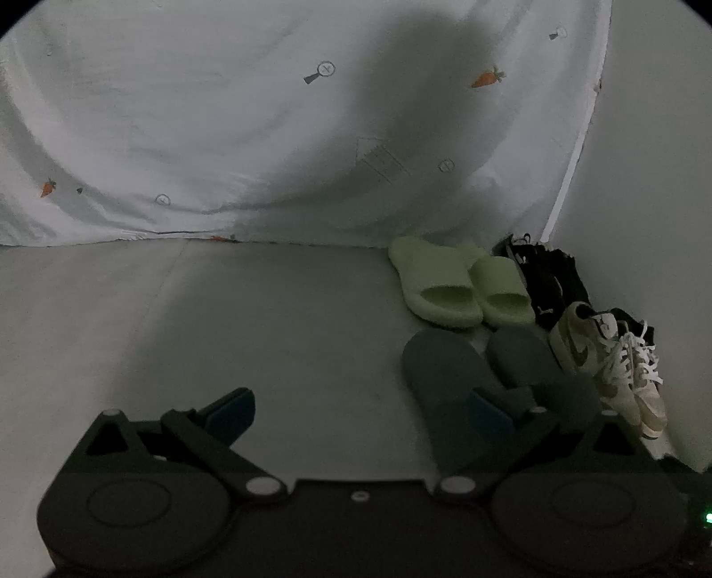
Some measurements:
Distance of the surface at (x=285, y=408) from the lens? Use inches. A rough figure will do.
around 13 inches

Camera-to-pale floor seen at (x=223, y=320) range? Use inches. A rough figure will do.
around 17 inches

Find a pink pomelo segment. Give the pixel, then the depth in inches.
pink pomelo segment not found

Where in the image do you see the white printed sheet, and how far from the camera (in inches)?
(x=178, y=111), 16 inches

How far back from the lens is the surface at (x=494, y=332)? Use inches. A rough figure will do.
around 20 inches

